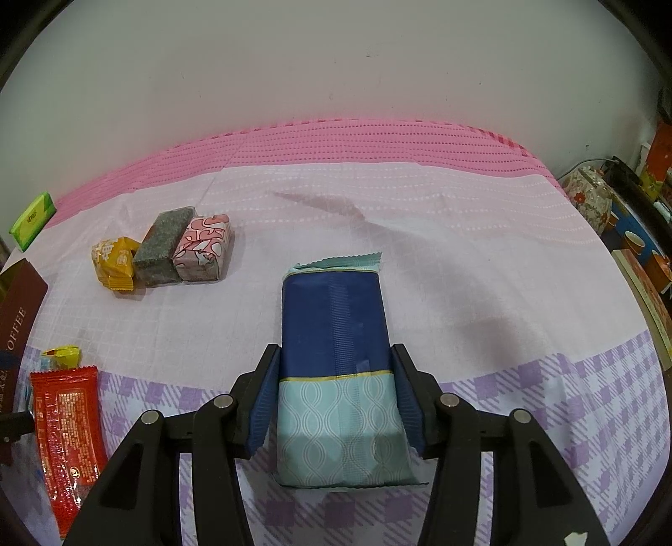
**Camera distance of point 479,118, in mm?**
334 mm

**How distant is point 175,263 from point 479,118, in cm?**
49.2 cm

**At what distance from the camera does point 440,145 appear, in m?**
0.299 m

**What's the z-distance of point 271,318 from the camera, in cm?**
14.3 cm

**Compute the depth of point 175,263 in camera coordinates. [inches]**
5.8 in

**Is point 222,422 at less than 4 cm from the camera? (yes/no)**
No

